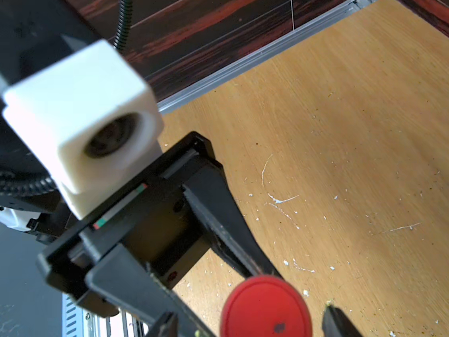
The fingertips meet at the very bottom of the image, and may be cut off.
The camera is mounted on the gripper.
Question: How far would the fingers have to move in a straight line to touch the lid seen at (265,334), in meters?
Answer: About 0.008 meters.

